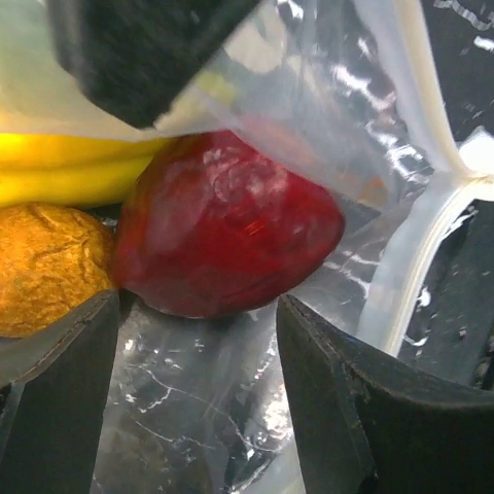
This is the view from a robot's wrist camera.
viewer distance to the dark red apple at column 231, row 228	131 mm.
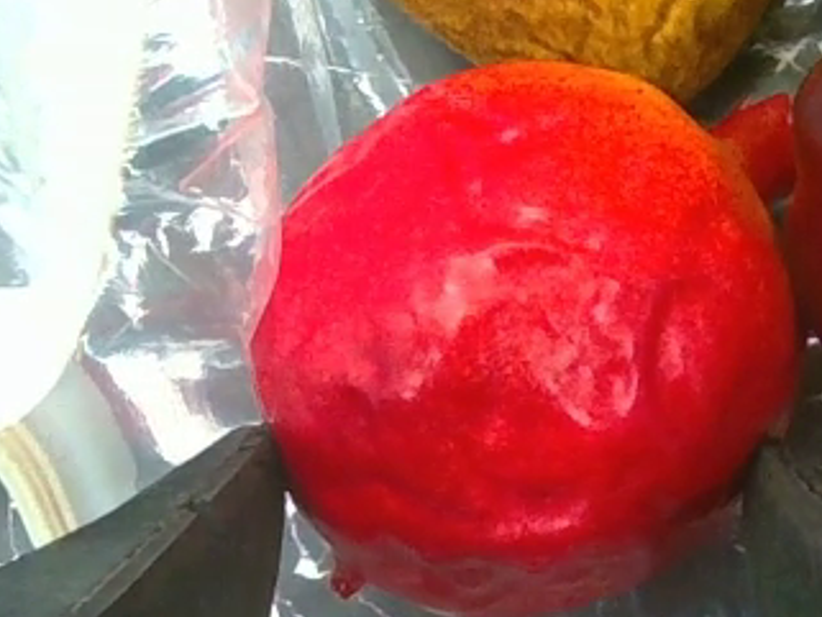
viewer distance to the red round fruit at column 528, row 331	118 mm.
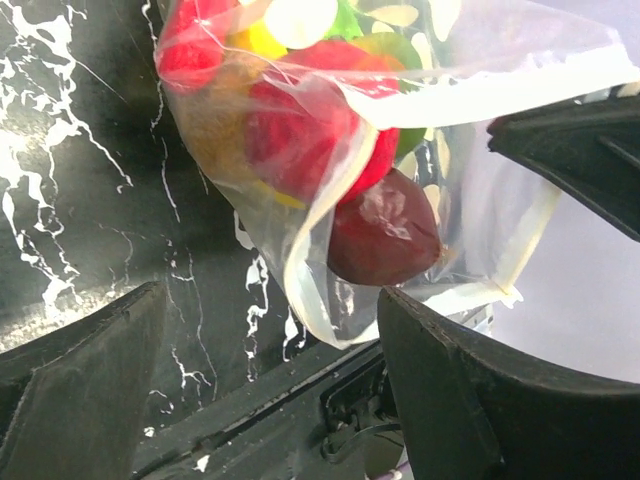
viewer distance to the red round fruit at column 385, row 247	209 mm.
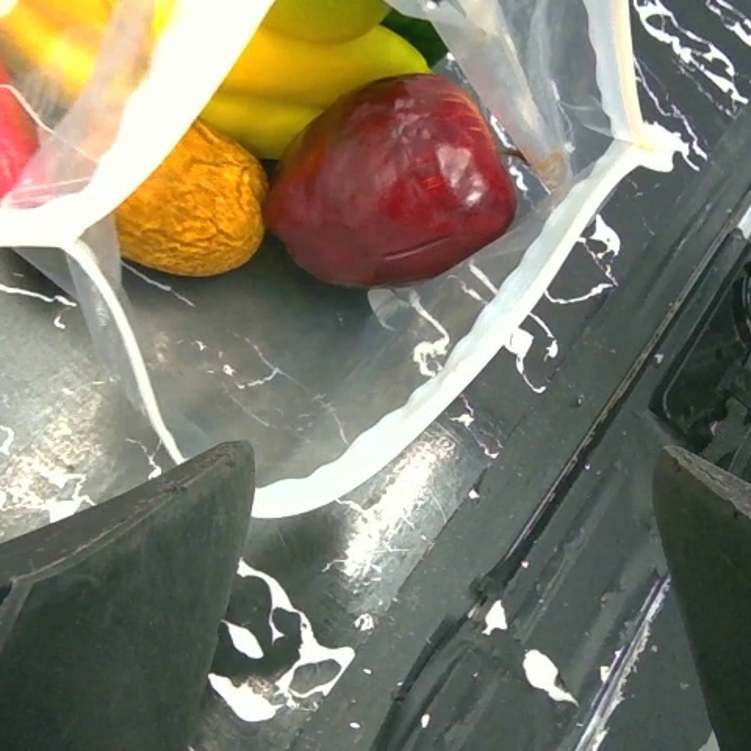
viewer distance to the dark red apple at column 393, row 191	207 mm.
